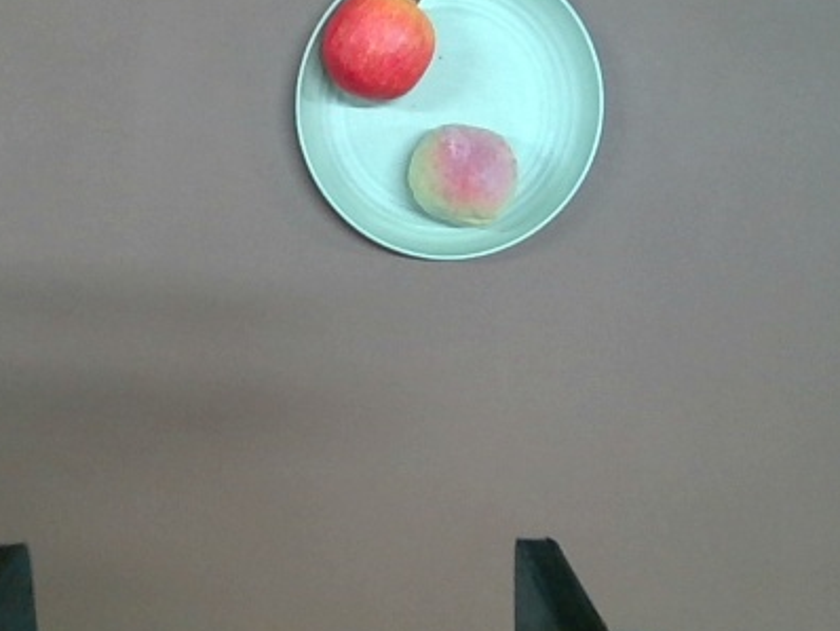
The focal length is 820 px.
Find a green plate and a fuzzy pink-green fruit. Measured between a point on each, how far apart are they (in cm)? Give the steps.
Green plate: at (513, 70), depth ≈ 61.0 cm
Fuzzy pink-green fruit: at (461, 171), depth ≈ 55.3 cm
Difference in the image plane ≈ 9.5 cm
Depth difference = 61.0 − 55.3 = 5.7 cm
Total distance = √(difference in the image plane² + depth difference²) = √(9.5² + 5.7²) = 11.1 cm
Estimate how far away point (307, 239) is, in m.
0.625
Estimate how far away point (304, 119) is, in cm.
60.0
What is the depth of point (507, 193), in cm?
56.2
